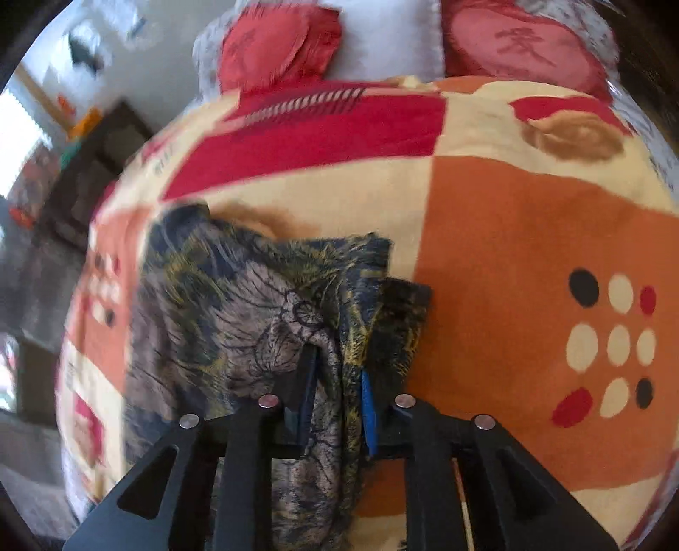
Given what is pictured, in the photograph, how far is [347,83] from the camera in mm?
247

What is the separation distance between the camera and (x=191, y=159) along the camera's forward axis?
264 millimetres

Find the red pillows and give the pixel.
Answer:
(280, 47)

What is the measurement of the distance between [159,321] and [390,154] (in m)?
0.198

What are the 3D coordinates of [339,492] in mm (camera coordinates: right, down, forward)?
(0, 96, 93)

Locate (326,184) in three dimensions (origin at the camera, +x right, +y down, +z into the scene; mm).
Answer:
(-9, -68, 167)

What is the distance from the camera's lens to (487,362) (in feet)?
0.388

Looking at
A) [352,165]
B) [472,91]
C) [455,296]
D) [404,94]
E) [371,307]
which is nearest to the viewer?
[371,307]

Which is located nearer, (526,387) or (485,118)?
(526,387)

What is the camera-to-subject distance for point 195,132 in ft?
0.976

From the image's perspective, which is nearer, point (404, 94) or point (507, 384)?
point (507, 384)

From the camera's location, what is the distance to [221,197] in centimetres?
19.9

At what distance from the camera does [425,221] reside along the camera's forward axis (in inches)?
5.52

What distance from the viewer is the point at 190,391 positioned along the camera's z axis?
13.6 cm

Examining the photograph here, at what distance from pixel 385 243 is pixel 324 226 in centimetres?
5.2

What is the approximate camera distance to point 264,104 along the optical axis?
0.886 ft

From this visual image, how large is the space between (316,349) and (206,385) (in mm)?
81

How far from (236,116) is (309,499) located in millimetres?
403
